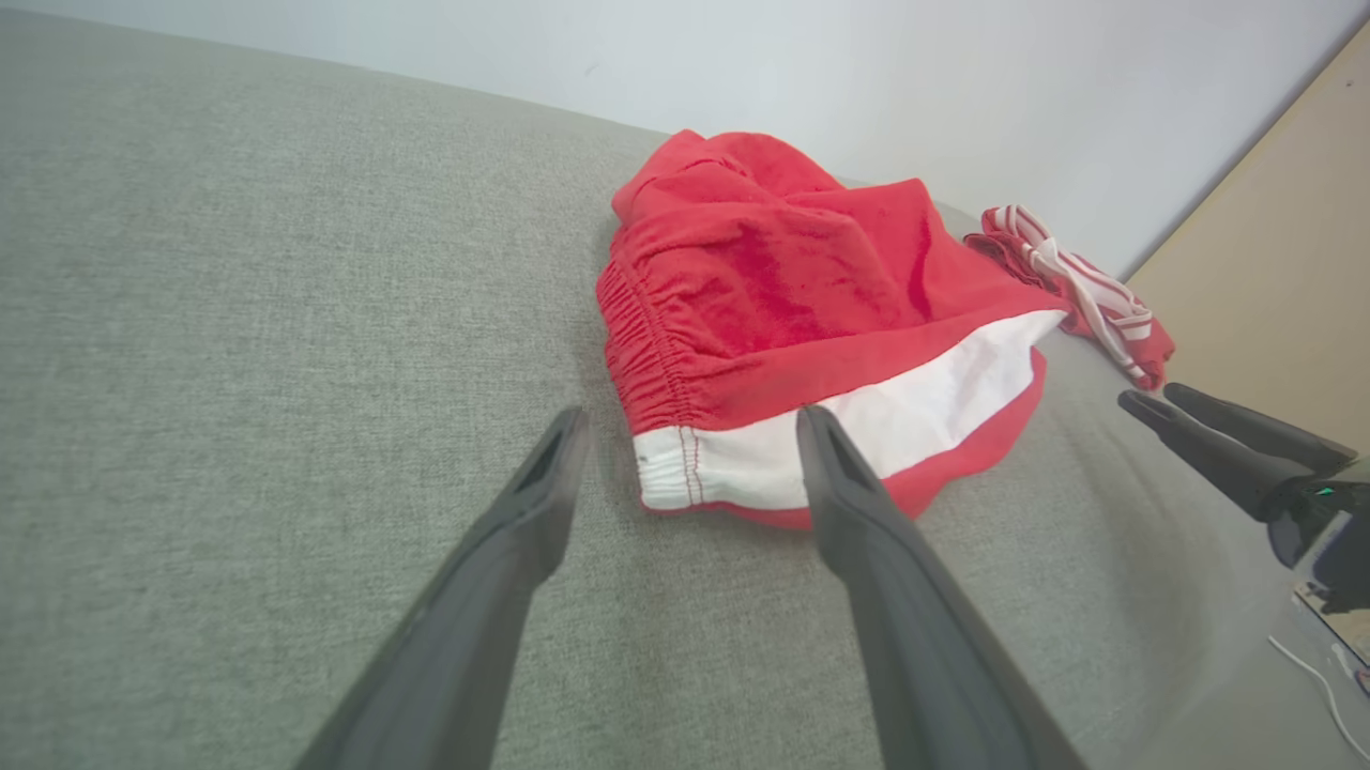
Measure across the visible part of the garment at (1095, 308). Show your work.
Real size ≈ 18.0 cm
Endpoints: (981, 218), (1164, 363)
Apparent size = sqrt((1164 - 981)^2 + (363 - 218)^2) = 233 px
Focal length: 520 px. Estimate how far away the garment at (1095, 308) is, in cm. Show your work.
Depth = focal length * real size / apparent size = 520 * 18.0 / 233 = 40.2 cm
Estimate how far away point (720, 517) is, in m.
0.173
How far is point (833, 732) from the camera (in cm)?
15.1
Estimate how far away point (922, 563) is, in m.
0.070
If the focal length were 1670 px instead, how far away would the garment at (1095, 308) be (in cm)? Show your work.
Depth = focal length * real size / apparent size = 1670 * 18.0 / 233 = 129.0 cm
